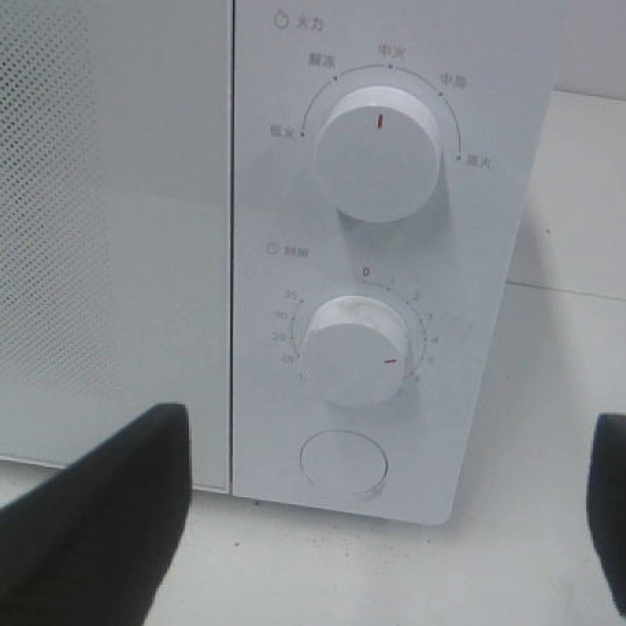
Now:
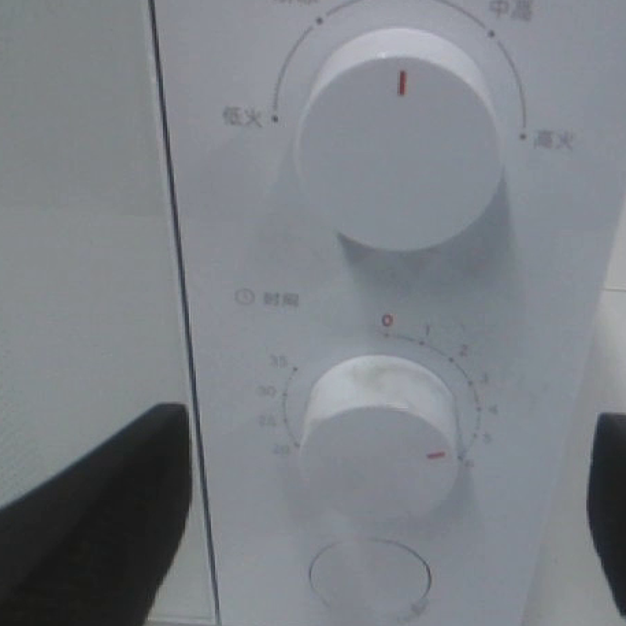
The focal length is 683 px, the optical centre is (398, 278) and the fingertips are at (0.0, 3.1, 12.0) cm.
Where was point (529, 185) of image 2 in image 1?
[462, 188]
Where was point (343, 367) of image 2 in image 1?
[334, 301]
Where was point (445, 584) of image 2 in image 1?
[398, 471]
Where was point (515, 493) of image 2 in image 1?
[449, 403]
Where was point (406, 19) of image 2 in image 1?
[388, 82]
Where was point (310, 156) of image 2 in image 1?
[322, 160]
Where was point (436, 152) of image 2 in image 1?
[398, 163]
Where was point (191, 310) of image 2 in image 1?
[235, 255]
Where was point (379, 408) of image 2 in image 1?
[354, 325]
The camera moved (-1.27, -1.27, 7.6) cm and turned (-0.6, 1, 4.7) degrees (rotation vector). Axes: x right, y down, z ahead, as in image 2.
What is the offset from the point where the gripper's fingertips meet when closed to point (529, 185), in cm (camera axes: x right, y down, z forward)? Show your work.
In image 1: (462, 188)
Lens distortion: small
With the camera's turn undone = (462, 188) rotated by (0.6, -1, -4.7) degrees = (442, 176)
Parallax in x = 442 - 529 = -87 px
Pixels from centre = 442 - 398 = 44 px
Depth = (focal length * move right - pixels from centre * move ahead) / parallax = (683 * (-1.27) - 44 * 7.6) / (-87) = (-867.41 - 334.4) / (-87) = -1201.81 / (-87) = 13.8 cm
Right of the camera = (x - centre x) * depth / focal length = (529 - 398) * 13.8 / 683 = 2.6 cm
Down from the camera = (y - centre y) * depth / focal length = (185 - 278) * 13.8 / 683 = -1.9 cm
Offset = (right, down, depth) - fingertips = (2.6, -1.9, 13.8) - (0.0, 3.1, 12.0) = (2.6, -5.0, 1.8) cm
Between the fingers? no
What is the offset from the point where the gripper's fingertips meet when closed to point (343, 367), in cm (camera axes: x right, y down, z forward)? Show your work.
In image 1: (334, 301)
Lens distortion: small
With the camera's turn undone = (334, 301) rotated by (0.6, -1, -4.7) degrees = (324, 300)
Parallax in y = 300 - 367 = -67 px
Pixels from centre = 300 - 278 = 22 px
Depth = (focal length * move down - pixels from centre * move ahead) / parallax = (683 * (-1.27) - 22 * 7.6) / (-67) = (-867.41 - 167.2) / (-67) = -1034.61 / (-67) = 15.4 cm
Right of the camera = (x - centre x) * depth / focal length = (343 - 398) * 15.4 / 683 = -1.2 cm
Down from the camera = (y - centre y) * depth / focal length = (367 - 278) * 15.4 / 683 = 2.0 cm
Offset = (right, down, depth) - fingertips = (-1.2, 2.0, 15.4) - (0.0, 3.1, 12.0) = (-1.2, -1.1, 3.4) cm
Between the fingers? no
